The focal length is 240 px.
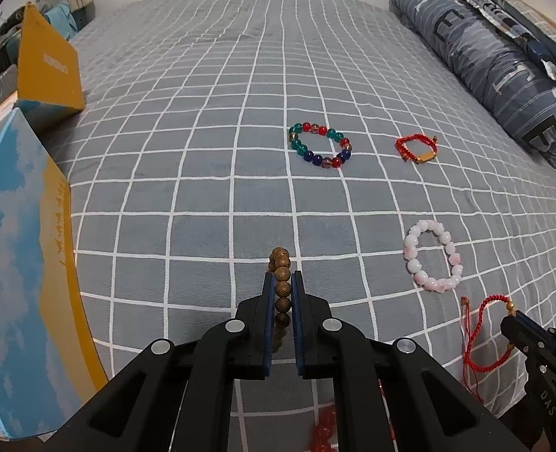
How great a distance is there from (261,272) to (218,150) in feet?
0.403

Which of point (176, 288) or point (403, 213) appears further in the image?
point (403, 213)

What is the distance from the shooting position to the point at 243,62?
12.97 inches

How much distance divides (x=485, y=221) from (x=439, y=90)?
0.380 m

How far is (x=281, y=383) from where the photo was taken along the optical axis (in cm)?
12.9

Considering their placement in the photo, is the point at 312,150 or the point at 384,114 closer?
the point at 312,150

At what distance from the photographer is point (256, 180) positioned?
20.0 cm

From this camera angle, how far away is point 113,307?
14.1 cm

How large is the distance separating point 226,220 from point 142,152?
125 mm

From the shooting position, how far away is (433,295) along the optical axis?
0.166 m

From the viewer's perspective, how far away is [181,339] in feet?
0.452

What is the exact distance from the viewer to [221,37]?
0.403m

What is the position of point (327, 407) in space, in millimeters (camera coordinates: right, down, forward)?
(32, 120, 121)

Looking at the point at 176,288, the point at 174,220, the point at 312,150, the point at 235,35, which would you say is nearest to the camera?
the point at 176,288

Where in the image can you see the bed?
[205, 202]

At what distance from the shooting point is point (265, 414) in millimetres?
117

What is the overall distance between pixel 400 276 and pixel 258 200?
132 mm

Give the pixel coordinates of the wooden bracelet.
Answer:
(281, 280)

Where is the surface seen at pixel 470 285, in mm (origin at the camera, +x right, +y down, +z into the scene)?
(190, 60, 173)
